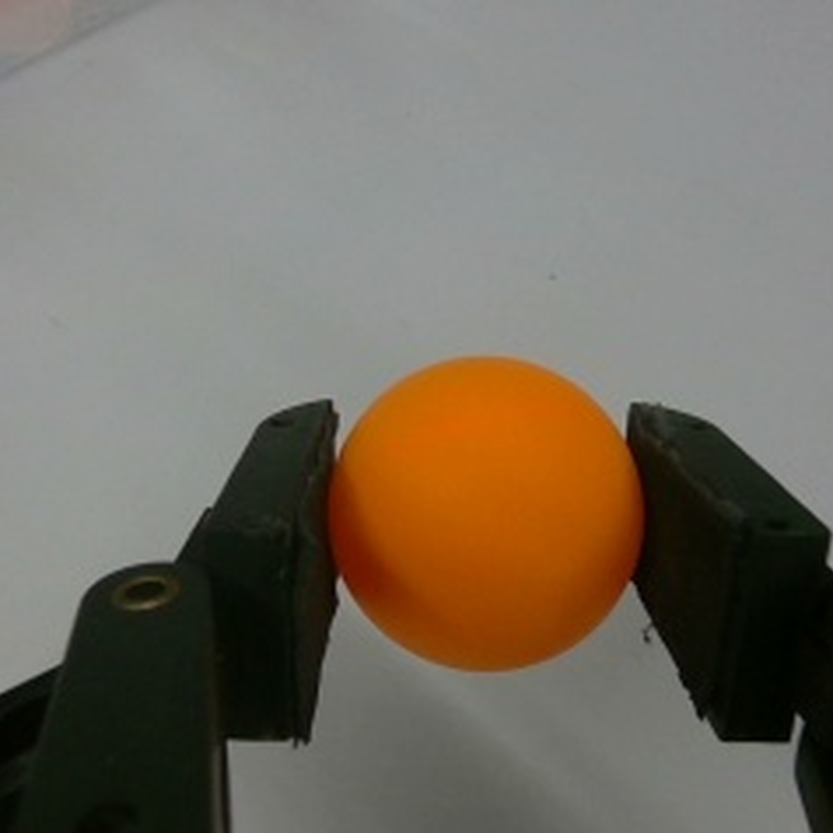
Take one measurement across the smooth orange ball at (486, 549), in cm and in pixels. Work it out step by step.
Actual span ≈ 3.4 cm
Endpoints: (486, 358), (486, 670)
Span in pixels = 670 − 358 = 312 px
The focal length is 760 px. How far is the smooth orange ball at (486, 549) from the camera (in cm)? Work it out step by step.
Distance from the camera = focal length × actual span ÷ span in pixels = 760 × 3.4 ÷ 312 = 8.3 cm
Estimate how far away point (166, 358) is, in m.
0.194
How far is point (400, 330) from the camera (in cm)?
20.1
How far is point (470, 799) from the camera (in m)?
0.145
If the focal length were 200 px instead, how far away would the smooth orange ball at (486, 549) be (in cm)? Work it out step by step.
Distance from the camera = focal length × actual span ÷ span in pixels = 200 × 3.4 ÷ 312 = 2.2 cm
